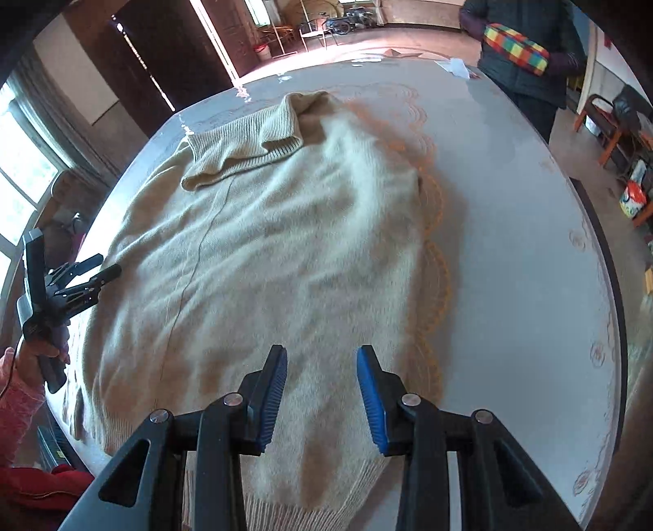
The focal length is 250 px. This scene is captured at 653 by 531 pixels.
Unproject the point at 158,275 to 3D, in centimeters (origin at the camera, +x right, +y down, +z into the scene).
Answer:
(-18.5, -1.2, 24.3)

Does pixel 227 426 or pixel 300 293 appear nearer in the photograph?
pixel 227 426

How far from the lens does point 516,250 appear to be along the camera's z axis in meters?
0.156

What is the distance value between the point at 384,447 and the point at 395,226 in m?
0.155

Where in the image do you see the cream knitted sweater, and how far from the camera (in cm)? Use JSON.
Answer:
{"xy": [265, 245], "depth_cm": 21.3}

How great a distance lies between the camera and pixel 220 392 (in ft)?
0.558

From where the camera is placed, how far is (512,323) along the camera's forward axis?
138 millimetres

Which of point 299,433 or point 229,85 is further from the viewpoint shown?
point 229,85

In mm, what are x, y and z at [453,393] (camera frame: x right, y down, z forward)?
(83, 67, 132)

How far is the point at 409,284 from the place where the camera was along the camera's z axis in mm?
164

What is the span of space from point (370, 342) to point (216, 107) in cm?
62.2

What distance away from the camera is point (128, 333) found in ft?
0.724

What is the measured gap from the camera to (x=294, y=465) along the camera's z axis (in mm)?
133

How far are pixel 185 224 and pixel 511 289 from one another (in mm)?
336

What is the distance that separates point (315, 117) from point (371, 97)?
9.7cm

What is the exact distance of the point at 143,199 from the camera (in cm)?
31.0

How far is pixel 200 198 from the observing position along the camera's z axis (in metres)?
0.280

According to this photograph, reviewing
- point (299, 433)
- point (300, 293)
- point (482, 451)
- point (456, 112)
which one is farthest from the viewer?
point (456, 112)
